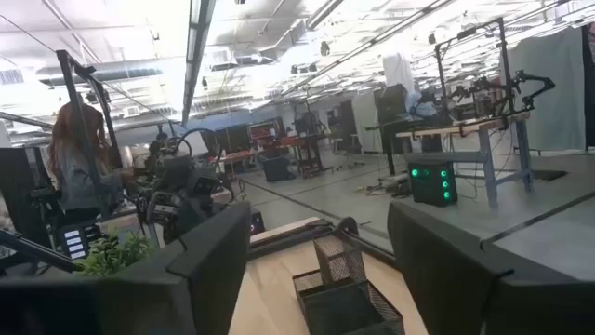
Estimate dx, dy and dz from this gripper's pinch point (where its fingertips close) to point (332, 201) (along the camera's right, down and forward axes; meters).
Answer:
(0.502, 0.475, 4.205)

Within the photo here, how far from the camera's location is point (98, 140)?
6.022ft

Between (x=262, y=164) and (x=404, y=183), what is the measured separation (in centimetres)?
229.3

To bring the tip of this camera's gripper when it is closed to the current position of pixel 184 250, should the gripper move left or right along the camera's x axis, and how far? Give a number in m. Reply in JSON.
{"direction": "left", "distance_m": 0.036}

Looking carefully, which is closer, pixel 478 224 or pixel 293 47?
pixel 478 224

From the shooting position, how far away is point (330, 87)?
16.680ft

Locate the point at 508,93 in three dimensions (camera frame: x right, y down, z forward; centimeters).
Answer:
(218.4, -75.6, 307.2)

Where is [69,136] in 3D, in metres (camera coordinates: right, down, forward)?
(-1.353, -0.182, 1.773)

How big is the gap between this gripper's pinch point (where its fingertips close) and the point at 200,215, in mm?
498

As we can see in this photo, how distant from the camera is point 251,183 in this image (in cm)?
509.5

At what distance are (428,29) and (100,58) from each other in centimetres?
478.2

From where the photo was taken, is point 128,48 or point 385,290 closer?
point 385,290

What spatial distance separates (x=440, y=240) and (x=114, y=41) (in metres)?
5.00

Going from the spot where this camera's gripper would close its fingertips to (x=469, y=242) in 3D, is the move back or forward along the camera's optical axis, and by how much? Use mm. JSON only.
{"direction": "back", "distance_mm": 39}

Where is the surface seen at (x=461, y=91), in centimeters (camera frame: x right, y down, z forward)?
(180.5, -82.1, 326.5)

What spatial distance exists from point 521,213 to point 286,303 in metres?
3.11

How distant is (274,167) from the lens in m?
5.13

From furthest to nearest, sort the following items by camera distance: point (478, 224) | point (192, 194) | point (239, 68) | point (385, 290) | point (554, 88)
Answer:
point (239, 68)
point (554, 88)
point (478, 224)
point (192, 194)
point (385, 290)

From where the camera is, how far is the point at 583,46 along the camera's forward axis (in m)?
3.56

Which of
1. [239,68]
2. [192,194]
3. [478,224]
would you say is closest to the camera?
[192,194]

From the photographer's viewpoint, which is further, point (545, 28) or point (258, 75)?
point (258, 75)

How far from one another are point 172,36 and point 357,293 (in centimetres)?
467.5

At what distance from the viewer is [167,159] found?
609 millimetres

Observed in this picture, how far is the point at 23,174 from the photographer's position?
2.86m

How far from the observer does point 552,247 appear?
2.13m

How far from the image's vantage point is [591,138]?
369.6 centimetres

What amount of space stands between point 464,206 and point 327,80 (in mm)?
2887
